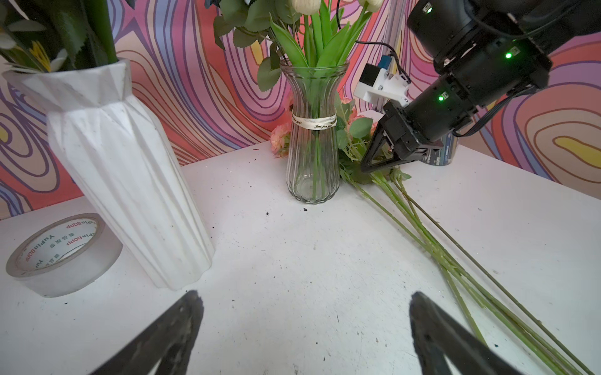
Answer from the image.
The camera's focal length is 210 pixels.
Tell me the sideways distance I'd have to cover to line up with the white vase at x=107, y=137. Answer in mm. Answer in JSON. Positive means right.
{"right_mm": -150}
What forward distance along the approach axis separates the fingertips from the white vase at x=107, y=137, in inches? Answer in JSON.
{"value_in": 3.8}
